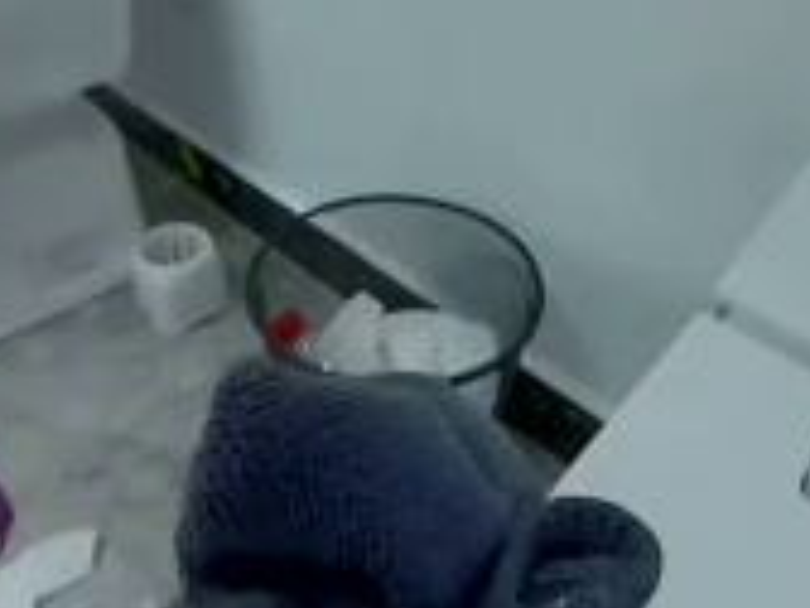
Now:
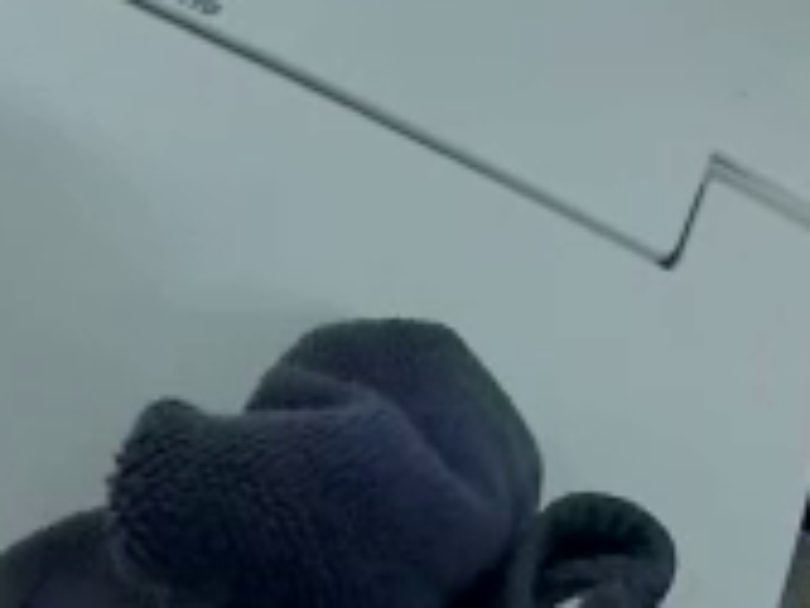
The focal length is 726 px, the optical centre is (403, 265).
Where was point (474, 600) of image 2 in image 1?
on the gripper
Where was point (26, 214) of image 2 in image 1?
out of view
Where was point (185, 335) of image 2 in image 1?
out of view
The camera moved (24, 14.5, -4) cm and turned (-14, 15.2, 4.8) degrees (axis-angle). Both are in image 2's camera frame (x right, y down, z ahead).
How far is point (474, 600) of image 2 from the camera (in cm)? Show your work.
Same point in image 1: it moves with the camera, so can't triangulate
Depth by eye ≈ 8.9 cm
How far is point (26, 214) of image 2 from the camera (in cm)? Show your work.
Same point in image 1: out of view, so can't triangulate
Depth by eye ≈ 15.7 cm
